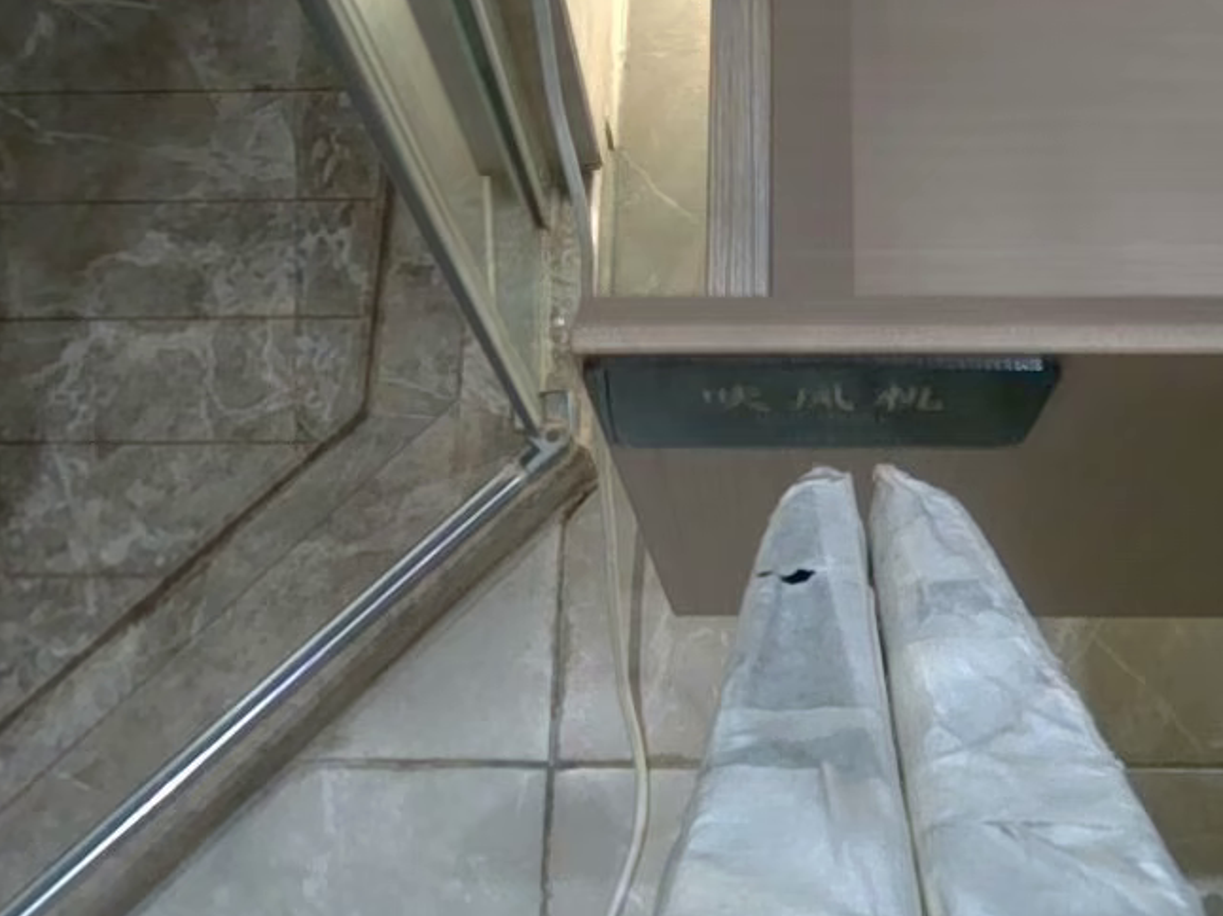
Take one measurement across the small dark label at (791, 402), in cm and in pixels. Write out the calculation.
Actual size ~ 9.4 cm
Edge pixels: (597, 402), (1047, 402)
Size in pixels = 1047 - 597 = 450 px
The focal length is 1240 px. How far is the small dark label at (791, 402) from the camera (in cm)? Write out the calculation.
Distance = focal length * actual size / size in pixels = 1240 * 9.4 / 450 = 25.9 cm
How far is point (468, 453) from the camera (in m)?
0.665
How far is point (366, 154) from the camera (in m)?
0.735
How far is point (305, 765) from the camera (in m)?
0.653
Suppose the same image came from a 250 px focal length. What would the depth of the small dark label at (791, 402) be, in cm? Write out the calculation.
Distance = focal length * actual size / size in pixels = 250 * 9.4 / 450 = 5.2 cm
